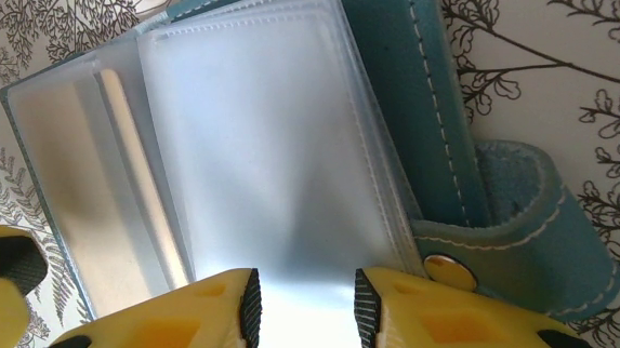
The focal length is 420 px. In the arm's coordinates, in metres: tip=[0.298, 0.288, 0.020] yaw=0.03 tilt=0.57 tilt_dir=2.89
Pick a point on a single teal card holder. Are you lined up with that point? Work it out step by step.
Single teal card holder: at (391, 27)
Where the gripper would land: (313, 284)
Offset right in the image ≈ 0.016 m
Offset up in the image ≈ 0.057 m
Image right, in the arm's axes = (cos(yaw), sin(yaw)) = (cos(0.03), sin(0.03)) = (1.000, 0.030)
Image up, in the arm's axes = (-sin(yaw), cos(yaw)) = (-0.030, 1.000)
Move = offset right × image right + offset up × image up = 0.016 × (1.000, 0.030) + 0.057 × (-0.030, 1.000) = (0.014, 0.057) m
Goal = tip + move = (0.298, 0.288) + (0.014, 0.057) = (0.312, 0.345) m
Distance to move = √(0.014² + 0.057²) = 0.059 m
Lined up (within 0.02 m)? 0.059 ≥ 0.02, so no
